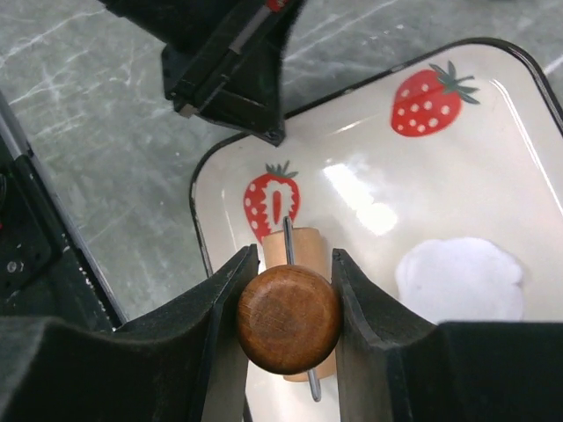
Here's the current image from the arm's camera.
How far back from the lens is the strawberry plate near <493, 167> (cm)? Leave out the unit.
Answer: 24.8
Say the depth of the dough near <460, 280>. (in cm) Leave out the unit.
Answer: 24.6
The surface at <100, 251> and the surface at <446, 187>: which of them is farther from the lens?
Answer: surface at <100, 251>
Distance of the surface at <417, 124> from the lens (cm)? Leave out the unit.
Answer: 26.9
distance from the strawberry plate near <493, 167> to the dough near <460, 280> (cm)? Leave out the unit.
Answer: 8.0
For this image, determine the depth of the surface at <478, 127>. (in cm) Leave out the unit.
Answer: 25.5
